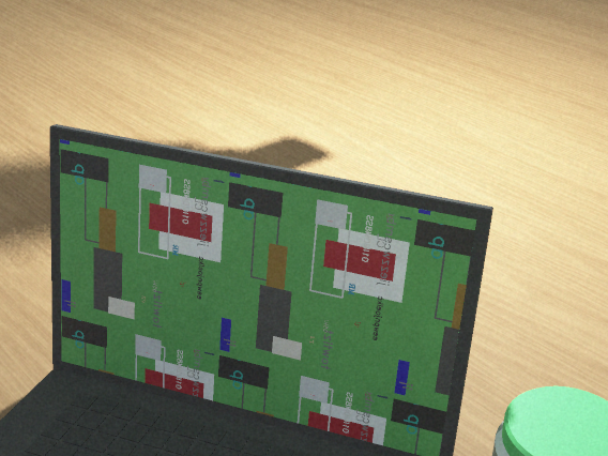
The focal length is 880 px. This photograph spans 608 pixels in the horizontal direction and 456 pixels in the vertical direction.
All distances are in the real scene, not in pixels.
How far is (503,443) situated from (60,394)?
1.238 ft

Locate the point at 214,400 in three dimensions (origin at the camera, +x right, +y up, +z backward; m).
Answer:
(-0.071, -0.139, -0.713)

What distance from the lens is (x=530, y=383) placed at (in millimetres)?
770

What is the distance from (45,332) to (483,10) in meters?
1.34

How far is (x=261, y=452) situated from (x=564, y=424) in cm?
24.6

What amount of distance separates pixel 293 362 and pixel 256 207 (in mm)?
124

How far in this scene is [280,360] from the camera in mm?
679

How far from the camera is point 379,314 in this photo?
638 millimetres

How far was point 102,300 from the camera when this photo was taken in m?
0.72

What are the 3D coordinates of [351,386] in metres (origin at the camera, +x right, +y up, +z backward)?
(0.036, -0.120, -0.665)

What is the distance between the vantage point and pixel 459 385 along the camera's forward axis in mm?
633

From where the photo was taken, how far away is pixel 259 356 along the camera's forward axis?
2.249ft

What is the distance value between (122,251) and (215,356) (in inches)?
4.35

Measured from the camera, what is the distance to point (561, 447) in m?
0.51

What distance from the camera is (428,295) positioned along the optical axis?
2.035 feet

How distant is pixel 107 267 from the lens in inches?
27.96

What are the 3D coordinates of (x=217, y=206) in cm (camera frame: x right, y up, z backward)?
(-6.4, 1.6, -65.8)

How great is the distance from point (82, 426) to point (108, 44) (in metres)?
1.01
